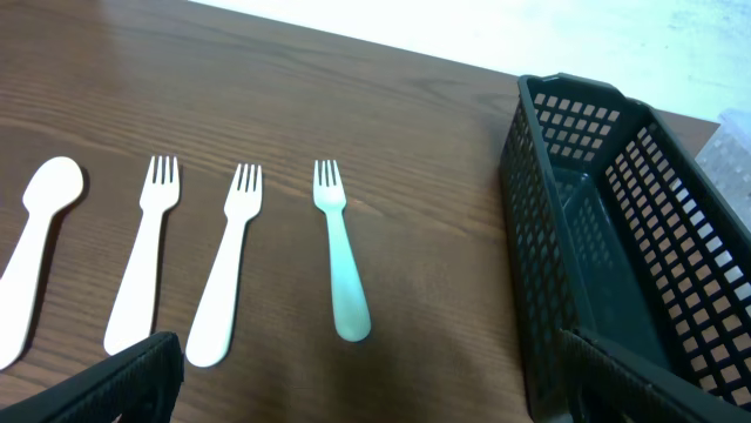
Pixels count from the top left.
If the robot grabbed the fork at (347, 294) when it meant to grab the white spoon at (55, 186), did it err to the left or right?
Right

Looking from the camera, on which side of the fork at (347, 294) would you fail to find the white spoon at (55, 186), left or right?
Right

If the image were mirrored left to right before planning, on which side, right or left, would the black basket at (629, 240) appear?
Left

If the two vertical halves of the frame changed places, would the part of the black basket at (629, 240) be found to the left of the centre line?
Yes

